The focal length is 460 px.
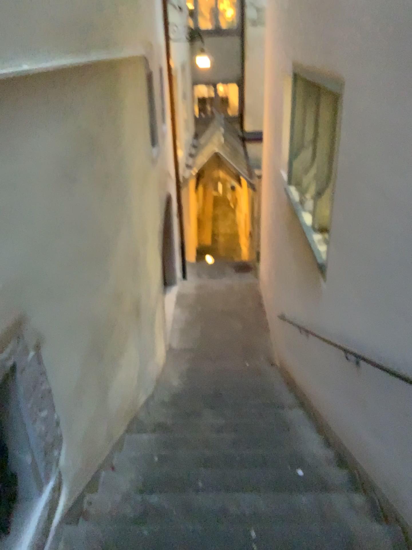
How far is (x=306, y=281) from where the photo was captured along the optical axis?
165 inches

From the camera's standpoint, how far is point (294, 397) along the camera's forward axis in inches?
185

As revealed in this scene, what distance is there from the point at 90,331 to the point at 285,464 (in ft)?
5.16

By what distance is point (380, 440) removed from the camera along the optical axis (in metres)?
2.38

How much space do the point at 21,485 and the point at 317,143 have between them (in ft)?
12.0

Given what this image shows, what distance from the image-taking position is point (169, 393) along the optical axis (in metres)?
4.91

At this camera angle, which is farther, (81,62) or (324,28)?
(324,28)

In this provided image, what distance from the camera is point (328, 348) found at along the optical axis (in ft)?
11.3

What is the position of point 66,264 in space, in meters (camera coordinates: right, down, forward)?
(-0.70, -0.02, 2.32)

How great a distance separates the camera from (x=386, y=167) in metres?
2.21

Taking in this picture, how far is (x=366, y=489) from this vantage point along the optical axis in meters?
2.66

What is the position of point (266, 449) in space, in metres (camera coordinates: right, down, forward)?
(0.44, 1.31, 3.35)

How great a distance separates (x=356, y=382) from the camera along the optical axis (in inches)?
111

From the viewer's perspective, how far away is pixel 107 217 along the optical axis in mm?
3139

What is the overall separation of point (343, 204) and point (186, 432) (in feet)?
7.16

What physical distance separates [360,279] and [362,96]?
1011 millimetres

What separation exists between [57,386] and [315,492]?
1591 millimetres

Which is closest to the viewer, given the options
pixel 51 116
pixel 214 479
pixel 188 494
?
pixel 51 116

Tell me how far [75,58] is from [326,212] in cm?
248

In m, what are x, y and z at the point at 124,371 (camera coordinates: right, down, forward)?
(-0.66, 0.84, 3.78)

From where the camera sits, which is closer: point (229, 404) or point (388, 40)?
point (388, 40)

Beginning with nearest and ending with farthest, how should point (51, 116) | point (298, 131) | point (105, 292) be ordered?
point (51, 116) < point (105, 292) < point (298, 131)

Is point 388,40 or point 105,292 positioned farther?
point 105,292
